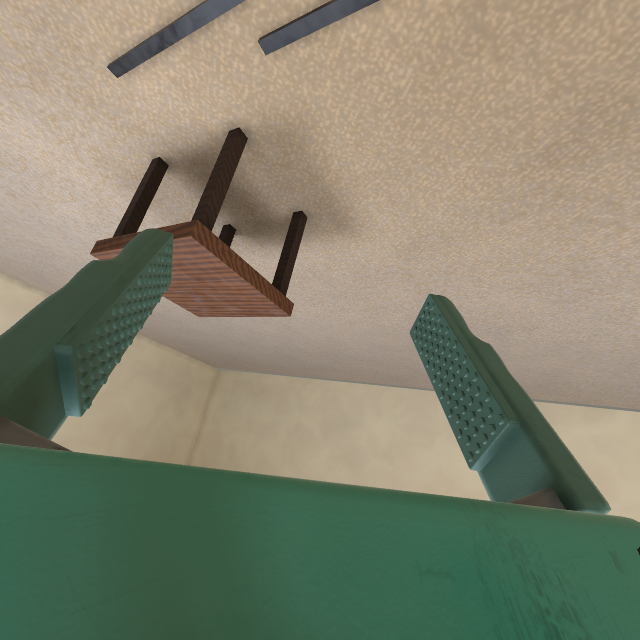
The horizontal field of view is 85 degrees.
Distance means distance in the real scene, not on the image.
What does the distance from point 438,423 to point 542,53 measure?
3.011 meters

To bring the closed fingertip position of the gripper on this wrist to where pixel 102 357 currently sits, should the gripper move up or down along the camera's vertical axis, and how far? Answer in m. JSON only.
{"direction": "down", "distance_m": 0.022}

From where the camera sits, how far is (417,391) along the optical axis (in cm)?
343.4

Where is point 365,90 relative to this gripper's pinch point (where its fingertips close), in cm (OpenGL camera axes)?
(11.4, 52.7, -67.7)

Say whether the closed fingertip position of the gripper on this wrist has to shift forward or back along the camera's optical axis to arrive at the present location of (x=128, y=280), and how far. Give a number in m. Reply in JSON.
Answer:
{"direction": "back", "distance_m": 0.048}

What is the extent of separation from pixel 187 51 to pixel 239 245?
2.742ft

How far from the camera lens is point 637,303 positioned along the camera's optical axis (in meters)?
1.366

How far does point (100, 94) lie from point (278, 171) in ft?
1.753

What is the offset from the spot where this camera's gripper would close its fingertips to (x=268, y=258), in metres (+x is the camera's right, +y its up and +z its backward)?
(-0.238, 0.279, -1.517)

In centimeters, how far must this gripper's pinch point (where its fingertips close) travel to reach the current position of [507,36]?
82.9

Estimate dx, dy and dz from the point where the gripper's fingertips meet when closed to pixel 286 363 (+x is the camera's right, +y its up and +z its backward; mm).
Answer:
(-340, -463, -3471)

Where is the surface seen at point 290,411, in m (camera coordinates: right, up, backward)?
(-0.338, -1.049, -4.008)

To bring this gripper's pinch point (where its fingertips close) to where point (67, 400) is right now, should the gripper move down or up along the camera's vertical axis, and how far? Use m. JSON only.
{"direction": "down", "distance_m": 0.032}

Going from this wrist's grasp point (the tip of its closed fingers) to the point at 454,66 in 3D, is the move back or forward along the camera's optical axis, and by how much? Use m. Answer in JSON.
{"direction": "forward", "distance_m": 0.590}

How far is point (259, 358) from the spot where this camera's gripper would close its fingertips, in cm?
360.5

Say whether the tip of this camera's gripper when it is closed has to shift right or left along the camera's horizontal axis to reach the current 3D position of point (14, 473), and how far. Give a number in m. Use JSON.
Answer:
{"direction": "left", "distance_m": 0.027}

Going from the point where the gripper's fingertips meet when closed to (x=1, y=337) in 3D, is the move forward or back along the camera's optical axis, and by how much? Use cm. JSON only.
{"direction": "back", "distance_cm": 7.6}

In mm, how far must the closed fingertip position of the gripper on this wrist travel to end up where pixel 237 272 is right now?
848

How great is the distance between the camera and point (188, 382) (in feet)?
14.371

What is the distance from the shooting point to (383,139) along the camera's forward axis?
0.934m
